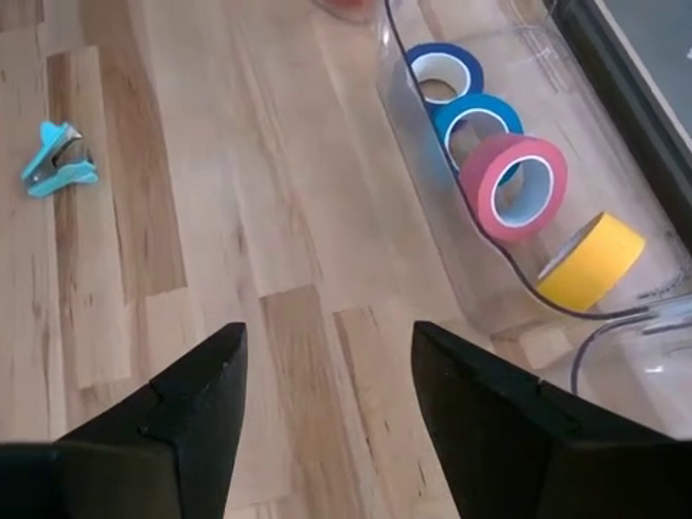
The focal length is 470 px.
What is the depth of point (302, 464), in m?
0.272
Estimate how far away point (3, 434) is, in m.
0.289
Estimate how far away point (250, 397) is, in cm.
28.7
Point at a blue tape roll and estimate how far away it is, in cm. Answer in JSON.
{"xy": [479, 103], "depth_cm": 29.0}
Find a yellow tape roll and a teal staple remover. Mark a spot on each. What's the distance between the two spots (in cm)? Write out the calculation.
Yellow tape roll: at (601, 251), depth ≈ 23.8 cm
Teal staple remover: at (62, 166), depth ≈ 34.0 cm
Offset in the image plane ≈ 33.1 cm
Depth offset = 34.0 − 23.8 = 10.2 cm
Distance = √(offset in the image plane² + depth offset²) = √(33.1² + 10.2²) = 34.6 cm
